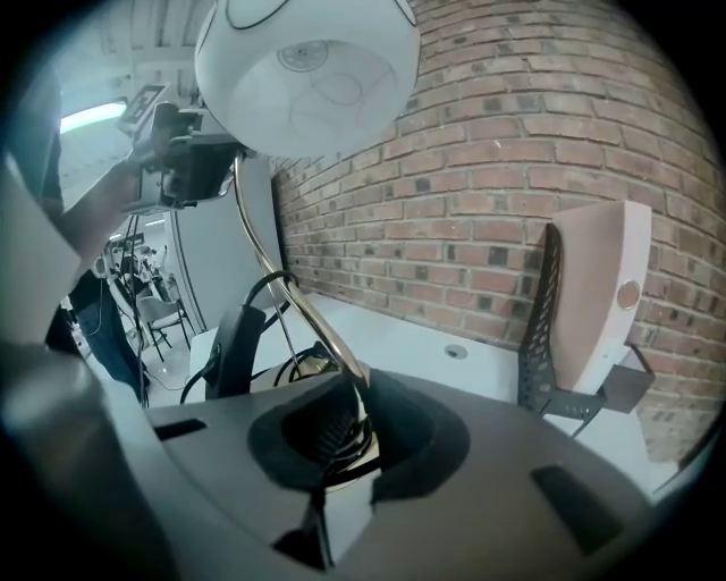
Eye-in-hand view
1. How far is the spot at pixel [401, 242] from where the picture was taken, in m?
Depth: 0.483 m.
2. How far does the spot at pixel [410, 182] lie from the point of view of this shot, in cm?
That's 40.5 cm.
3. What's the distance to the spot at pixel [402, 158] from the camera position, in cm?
It's roughly 39.5 cm from the lens.
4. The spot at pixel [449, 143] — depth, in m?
0.305 m, roughly.
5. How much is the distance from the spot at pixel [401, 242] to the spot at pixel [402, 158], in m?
Somewhere around 0.237 m.
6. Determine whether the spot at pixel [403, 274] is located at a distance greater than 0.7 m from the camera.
No
